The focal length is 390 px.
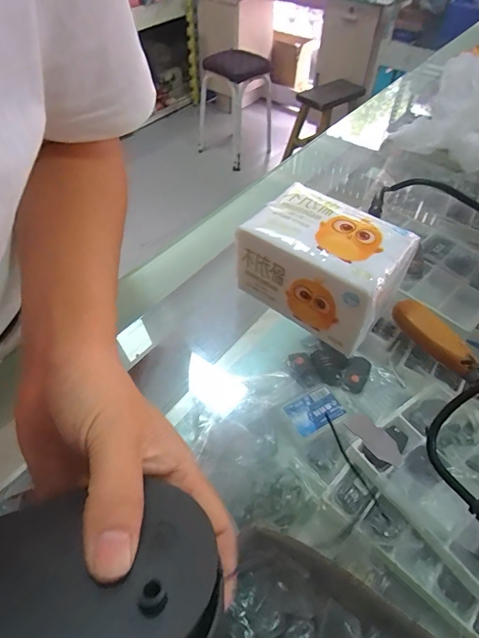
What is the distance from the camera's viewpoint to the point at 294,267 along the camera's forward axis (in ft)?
0.931

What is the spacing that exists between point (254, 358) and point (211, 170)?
170.7cm

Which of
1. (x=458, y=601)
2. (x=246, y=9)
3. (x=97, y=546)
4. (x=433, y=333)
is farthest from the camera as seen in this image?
(x=246, y=9)

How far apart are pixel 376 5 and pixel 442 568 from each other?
2.071 meters

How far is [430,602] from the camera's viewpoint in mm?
428

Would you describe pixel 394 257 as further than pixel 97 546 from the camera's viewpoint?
Yes

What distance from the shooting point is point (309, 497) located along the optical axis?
1.717ft

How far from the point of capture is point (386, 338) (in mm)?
654

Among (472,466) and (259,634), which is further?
(472,466)

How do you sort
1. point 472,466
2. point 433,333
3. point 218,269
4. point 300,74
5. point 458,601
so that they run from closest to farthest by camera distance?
point 433,333, point 458,601, point 472,466, point 218,269, point 300,74

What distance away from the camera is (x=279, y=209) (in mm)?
308

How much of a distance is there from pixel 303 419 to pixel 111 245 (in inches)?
16.10

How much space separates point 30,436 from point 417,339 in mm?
278

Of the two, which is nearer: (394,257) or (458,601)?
(394,257)

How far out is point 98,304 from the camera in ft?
0.731

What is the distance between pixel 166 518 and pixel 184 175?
232.9 centimetres

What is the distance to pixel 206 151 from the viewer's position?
2171 mm

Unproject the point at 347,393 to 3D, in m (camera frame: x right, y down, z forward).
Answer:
(0.175, 0.121, 0.633)

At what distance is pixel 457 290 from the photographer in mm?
613

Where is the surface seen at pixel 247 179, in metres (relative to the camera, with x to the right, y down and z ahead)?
(0.043, -0.756, 2.125)

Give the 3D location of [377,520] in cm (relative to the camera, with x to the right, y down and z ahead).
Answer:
(16.6, 24.3, 47.1)

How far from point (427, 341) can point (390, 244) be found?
0.277 feet

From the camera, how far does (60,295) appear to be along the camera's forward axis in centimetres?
21.2
